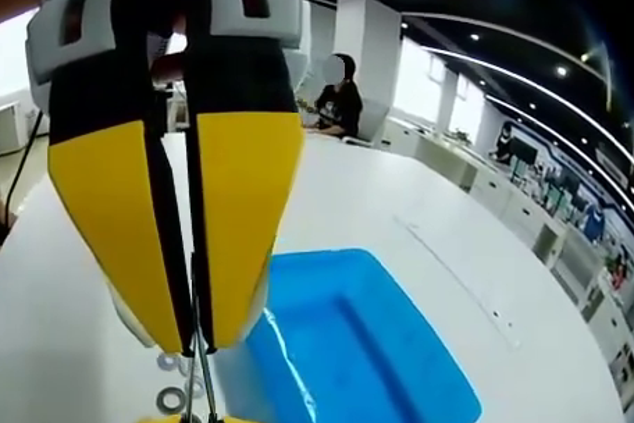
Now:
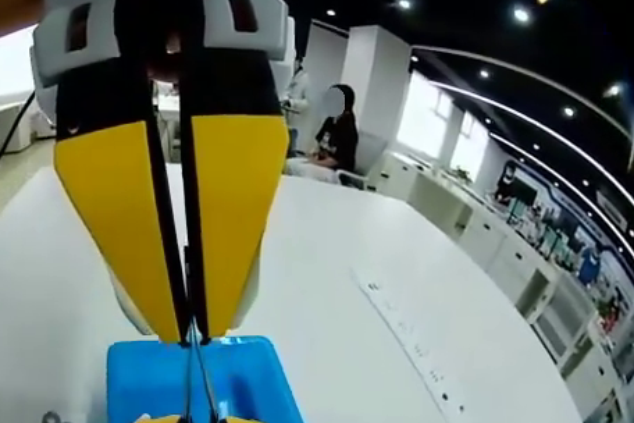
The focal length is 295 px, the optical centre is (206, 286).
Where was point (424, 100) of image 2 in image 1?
[417, 66]
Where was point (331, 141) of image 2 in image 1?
[336, 110]
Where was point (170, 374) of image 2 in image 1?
[287, 293]
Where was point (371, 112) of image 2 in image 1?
[368, 79]
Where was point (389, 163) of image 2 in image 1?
[390, 129]
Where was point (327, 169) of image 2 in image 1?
[333, 137]
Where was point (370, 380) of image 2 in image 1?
[437, 298]
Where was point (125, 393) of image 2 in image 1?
hidden
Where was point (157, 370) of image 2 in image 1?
[277, 288]
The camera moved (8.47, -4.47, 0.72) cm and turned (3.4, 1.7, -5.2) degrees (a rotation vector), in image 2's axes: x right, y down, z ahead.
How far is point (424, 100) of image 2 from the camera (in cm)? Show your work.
In image 1: (417, 66)
Lens distortion: too large to triangulate
Estimated depth ≈ 296.5 cm
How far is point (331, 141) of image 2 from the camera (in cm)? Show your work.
In image 1: (336, 110)
Lens distortion: too large to triangulate
Estimated depth ≈ 187.9 cm
